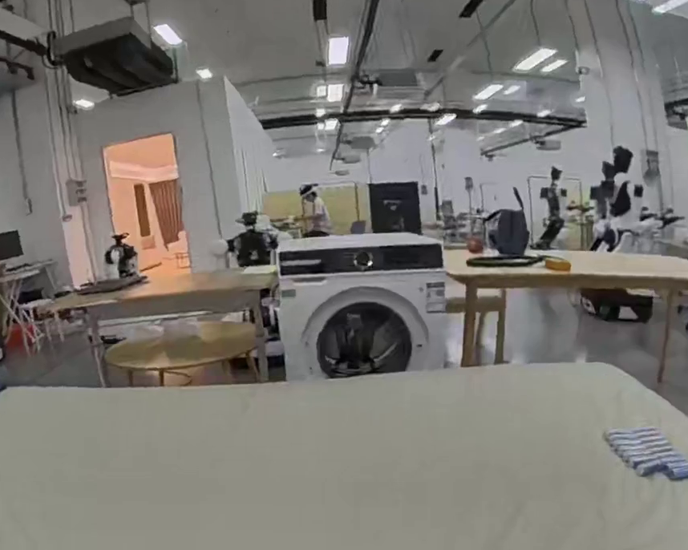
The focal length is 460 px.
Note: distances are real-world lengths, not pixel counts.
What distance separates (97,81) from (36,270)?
2.765 meters

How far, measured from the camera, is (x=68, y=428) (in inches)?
32.20

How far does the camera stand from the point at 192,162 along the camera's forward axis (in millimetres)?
6280

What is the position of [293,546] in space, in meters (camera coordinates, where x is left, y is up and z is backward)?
(0.048, -0.344, -0.514)

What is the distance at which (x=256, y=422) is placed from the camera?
882 millimetres

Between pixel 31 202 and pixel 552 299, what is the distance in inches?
270.68

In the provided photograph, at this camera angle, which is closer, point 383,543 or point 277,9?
point 383,543

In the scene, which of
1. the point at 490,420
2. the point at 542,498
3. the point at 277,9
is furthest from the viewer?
the point at 277,9

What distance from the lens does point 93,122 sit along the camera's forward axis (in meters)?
6.038

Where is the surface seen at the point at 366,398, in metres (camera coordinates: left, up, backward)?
(-0.055, -0.269, -0.995)

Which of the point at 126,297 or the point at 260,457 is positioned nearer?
the point at 260,457

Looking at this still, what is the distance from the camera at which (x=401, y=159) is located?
8.618 meters

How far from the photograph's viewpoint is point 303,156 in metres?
8.621

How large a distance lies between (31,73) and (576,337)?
7.078 metres

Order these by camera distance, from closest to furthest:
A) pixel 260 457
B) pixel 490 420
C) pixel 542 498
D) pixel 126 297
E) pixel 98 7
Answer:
pixel 542 498 → pixel 260 457 → pixel 490 420 → pixel 126 297 → pixel 98 7

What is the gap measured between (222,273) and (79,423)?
1206 millimetres

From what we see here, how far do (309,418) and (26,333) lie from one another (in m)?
4.192

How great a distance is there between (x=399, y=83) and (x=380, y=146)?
140.0cm

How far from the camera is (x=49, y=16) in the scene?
485.5cm

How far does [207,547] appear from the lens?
499 millimetres

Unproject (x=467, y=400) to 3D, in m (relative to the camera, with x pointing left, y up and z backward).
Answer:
(-0.277, -0.256, -0.965)

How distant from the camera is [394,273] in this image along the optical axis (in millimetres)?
1616

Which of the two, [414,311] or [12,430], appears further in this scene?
[414,311]
